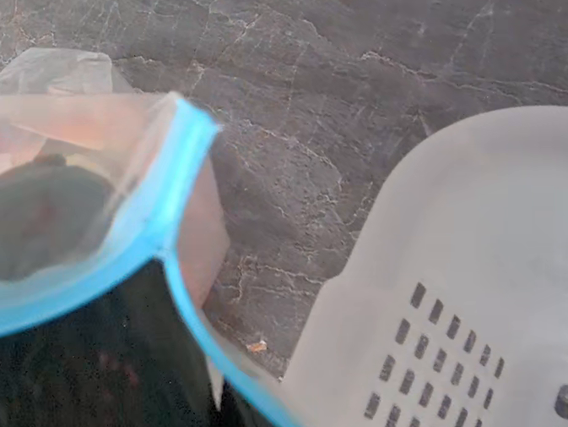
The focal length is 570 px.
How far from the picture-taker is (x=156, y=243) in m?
0.090

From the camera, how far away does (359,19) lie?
32.4cm

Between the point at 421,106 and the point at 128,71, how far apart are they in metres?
0.169

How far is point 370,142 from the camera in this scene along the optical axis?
0.996 ft

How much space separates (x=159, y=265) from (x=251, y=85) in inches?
9.90

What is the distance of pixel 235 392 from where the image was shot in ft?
0.303

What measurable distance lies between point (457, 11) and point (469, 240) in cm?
15.6

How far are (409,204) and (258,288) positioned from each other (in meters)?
0.128

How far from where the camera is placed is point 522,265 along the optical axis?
0.213m

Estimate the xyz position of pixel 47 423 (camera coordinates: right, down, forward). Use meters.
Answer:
(-0.029, 0.025, 0.072)

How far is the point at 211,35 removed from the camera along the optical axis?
348 mm

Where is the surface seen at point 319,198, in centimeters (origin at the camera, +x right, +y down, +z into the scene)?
(1.4, -0.8, 30.2)

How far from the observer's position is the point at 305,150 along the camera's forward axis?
311 mm

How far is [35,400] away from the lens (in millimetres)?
73

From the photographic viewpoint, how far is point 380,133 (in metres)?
0.304

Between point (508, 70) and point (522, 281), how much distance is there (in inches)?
4.45

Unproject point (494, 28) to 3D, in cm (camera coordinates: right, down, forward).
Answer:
(9.1, -8.2, 30.4)
